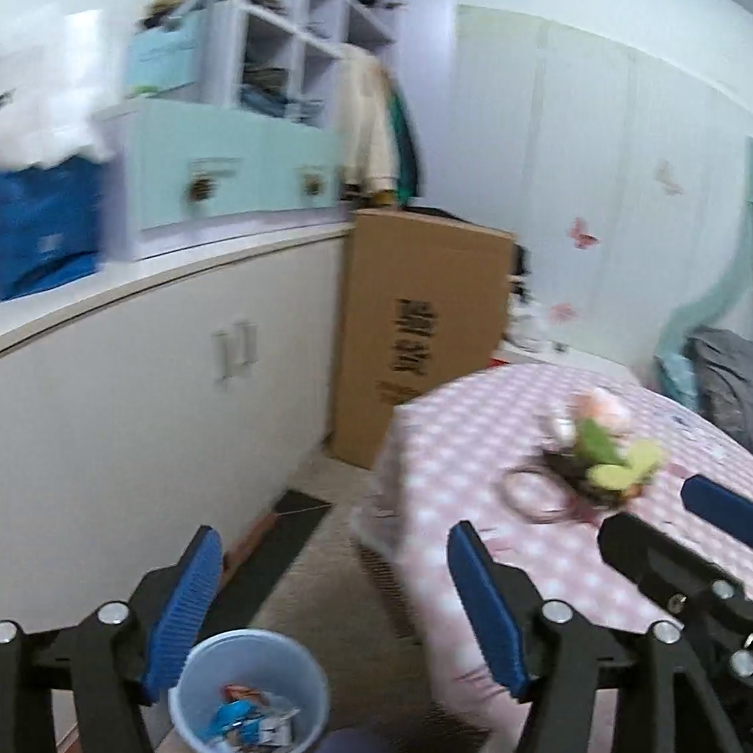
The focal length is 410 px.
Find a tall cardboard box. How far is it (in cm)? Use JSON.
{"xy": [415, 341], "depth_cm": 111.8}
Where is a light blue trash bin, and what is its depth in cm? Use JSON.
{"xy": [250, 699], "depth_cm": 63.9}
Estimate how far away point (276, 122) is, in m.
0.747
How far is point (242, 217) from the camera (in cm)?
80.1
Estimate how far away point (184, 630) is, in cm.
8.5
